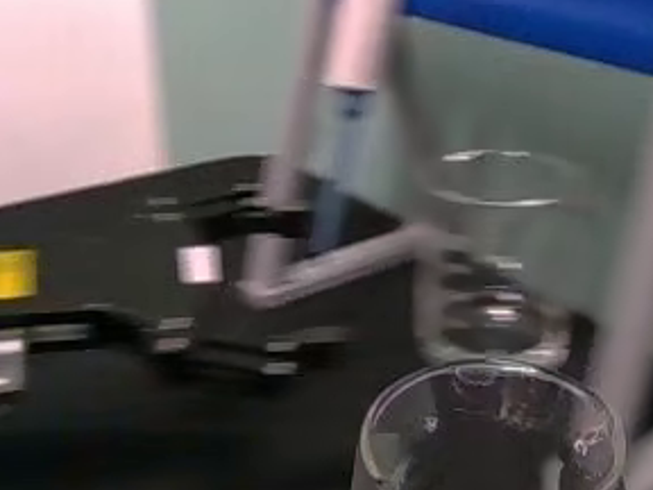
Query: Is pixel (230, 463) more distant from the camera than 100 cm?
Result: no
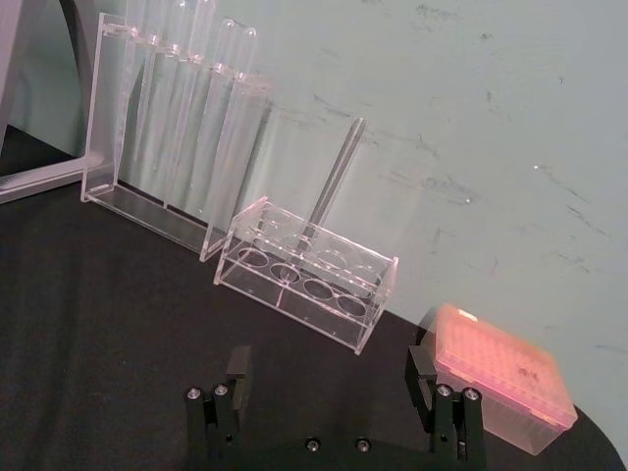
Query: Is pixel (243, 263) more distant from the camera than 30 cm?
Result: yes
